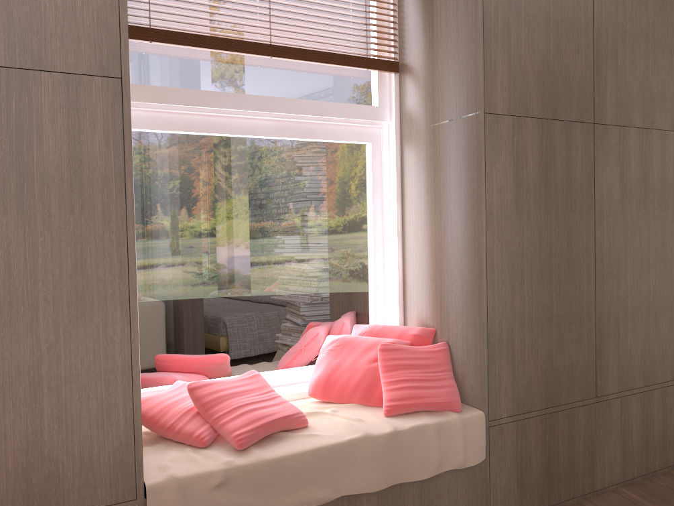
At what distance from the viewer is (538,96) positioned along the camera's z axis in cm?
265

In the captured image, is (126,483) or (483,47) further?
(483,47)

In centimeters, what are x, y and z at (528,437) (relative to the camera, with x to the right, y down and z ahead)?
(86, 83, 266)

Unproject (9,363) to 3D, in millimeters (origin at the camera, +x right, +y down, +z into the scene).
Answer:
(-940, 317, 1706)

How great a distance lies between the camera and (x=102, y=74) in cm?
180

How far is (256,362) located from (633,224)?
1.99 m

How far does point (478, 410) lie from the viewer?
256 centimetres

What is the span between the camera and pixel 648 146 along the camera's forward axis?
3.01 meters

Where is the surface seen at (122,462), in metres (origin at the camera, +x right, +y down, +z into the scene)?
(-0.67, 0.65, 1.86)

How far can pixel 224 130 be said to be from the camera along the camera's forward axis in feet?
8.87

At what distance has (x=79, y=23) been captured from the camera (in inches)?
69.8

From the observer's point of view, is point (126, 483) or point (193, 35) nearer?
point (126, 483)

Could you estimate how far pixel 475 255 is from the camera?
256 cm

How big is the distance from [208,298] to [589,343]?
181 cm

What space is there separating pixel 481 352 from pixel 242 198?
1.28m

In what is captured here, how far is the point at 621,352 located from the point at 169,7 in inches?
105

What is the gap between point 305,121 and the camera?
9.43 ft

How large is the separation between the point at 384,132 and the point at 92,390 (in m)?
1.91

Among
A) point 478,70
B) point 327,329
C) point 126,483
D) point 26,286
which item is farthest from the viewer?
point 327,329

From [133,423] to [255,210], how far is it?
1.21 m

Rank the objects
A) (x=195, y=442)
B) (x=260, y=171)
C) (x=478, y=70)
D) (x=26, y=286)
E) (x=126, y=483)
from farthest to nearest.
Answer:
(x=260, y=171) → (x=478, y=70) → (x=195, y=442) → (x=126, y=483) → (x=26, y=286)

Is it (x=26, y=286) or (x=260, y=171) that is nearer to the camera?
(x=26, y=286)

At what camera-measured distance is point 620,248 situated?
9.61 feet
